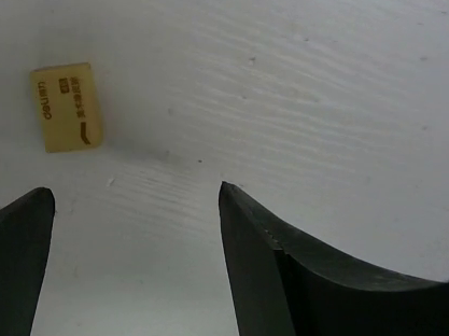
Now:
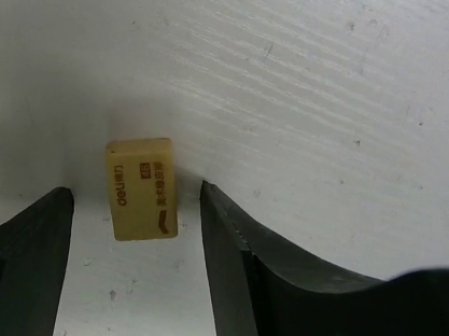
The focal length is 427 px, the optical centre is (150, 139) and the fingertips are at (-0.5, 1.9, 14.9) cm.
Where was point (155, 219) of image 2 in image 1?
[77, 131]
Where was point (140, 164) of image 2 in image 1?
[59, 79]
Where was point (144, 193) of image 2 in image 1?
[65, 107]
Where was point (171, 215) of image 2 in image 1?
[92, 128]
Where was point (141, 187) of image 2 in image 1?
[62, 101]
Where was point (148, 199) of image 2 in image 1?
[69, 112]
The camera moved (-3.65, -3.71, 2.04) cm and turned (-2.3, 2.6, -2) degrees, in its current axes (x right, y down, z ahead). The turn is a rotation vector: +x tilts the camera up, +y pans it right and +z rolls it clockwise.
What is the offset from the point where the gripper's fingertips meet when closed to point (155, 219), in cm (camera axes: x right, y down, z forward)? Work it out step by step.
In image 1: (77, 131)
Lens distortion: small
Without the rotation = (77, 131) rotated by (2.3, -2.6, 2) degrees = (57, 111)
Parallax in y = 111 - 219 = -108 px
Pixels from centre = 111 - 139 = -28 px
Depth = (focal length · move down - pixels from centre · move ahead) / parallax = (427 · (-3.71) - (-28) · 2.04) / (-108) = (-1584.17 - (-57.12)) / (-108) = -1527.05 / (-108) = 14.1 cm
Right of the camera = (x - centre x) · depth / focal length = (155 - 150) · 14.1 / 427 = 0.2 cm
Down from the camera = (y - centre y) · depth / focal length = (219 - 139) · 14.1 / 427 = 2.6 cm
Offset = (right, down, depth) - fingertips = (0.2, 2.6, 14.1) - (-0.5, 1.9, 14.9) = (0.7, 0.7, -0.8) cm
Is that point where the fingertips would close? yes
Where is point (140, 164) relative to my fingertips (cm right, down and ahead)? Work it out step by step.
In image 1: (59, 79)
Lens distortion: small
Without the rotation = (59, 79) rotated by (2.3, -2.6, 2) degrees = (40, 57)
Parallax in y = 57 - 164 = -107 px
Pixels from centre = 57 - 139 = -82 px
Depth = (focal length · move down - pixels from centre · move ahead) / parallax = (427 · (-3.71) - (-82) · 2.04) / (-107) = (-1584.17 - (-167.28)) / (-107) = -1416.89 / (-107) = 13.2 cm
Right of the camera = (x - centre x) · depth / focal length = (140 - 150) · 13.2 / 427 = -0.3 cm
Down from the camera = (y - centre y) · depth / focal length = (164 - 139) · 13.2 / 427 = 0.8 cm
Offset = (right, down, depth) - fingertips = (-0.3, 0.8, 13.2) - (-0.5, 1.9, 14.9) = (0.2, -1.1, -1.7) cm
Is that point where the fingertips would close? no
